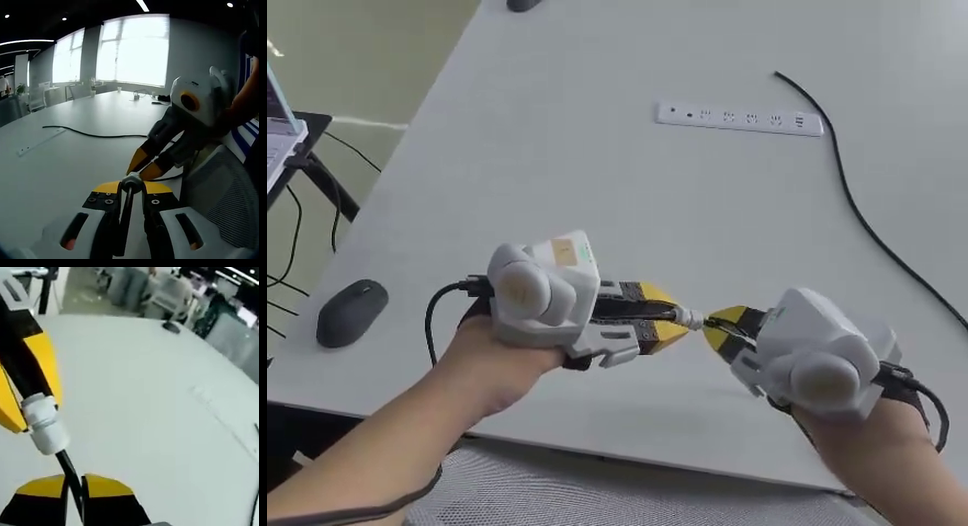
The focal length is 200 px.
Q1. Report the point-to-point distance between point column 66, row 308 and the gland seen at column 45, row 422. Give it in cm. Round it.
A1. 295 cm

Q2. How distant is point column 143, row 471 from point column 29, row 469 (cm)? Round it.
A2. 17 cm

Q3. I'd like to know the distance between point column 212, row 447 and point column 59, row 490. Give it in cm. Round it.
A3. 40 cm

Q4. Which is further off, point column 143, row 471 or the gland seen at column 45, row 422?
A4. point column 143, row 471

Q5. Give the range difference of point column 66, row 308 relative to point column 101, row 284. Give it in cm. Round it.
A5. -130 cm

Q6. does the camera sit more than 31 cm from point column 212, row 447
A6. yes

